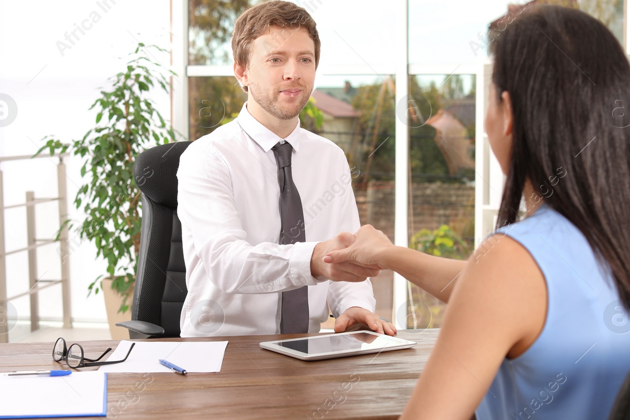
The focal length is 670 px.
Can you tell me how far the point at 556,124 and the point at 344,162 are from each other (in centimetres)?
140

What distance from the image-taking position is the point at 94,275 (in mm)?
4574

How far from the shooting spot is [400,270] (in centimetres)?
144

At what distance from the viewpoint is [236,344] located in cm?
147

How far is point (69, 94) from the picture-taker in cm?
435

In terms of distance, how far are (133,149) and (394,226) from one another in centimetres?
171

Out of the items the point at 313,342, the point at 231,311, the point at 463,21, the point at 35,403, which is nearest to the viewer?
the point at 35,403

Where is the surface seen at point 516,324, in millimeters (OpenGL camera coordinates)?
(227, -130, -758)

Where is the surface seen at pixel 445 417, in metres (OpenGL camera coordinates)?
(0.15, -0.24, -0.77)

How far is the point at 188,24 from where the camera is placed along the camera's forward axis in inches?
172

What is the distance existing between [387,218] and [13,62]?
8.55ft

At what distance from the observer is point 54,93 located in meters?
4.34

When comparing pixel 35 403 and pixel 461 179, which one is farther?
pixel 461 179

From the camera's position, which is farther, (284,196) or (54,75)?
(54,75)

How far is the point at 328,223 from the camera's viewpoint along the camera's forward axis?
207cm

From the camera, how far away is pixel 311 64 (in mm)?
2059

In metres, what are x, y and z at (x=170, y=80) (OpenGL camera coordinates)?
(-0.94, 0.84, -4.34)

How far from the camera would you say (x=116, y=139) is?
12.1 ft

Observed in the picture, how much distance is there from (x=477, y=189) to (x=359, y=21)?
1.27 metres

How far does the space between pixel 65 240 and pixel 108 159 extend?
3.67 feet

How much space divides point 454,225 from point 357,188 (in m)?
0.66

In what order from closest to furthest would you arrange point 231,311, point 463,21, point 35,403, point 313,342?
point 35,403, point 313,342, point 231,311, point 463,21
